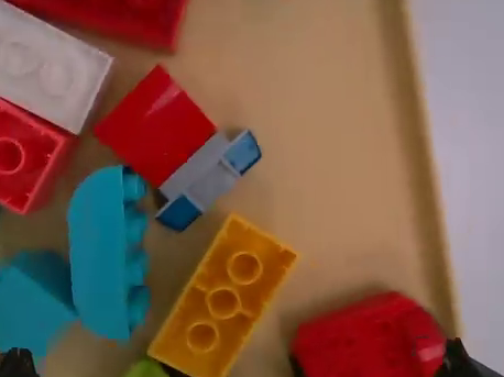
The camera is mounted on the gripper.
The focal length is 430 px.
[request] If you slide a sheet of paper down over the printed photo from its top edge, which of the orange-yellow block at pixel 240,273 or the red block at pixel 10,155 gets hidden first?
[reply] the red block
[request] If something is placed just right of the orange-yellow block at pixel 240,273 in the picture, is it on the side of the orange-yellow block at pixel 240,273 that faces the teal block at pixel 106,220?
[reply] no
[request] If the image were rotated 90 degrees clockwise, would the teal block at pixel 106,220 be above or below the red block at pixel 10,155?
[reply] below
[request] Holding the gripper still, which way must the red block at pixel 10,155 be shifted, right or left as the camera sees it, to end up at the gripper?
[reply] right
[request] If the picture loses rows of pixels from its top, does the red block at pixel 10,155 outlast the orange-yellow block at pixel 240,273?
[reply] no
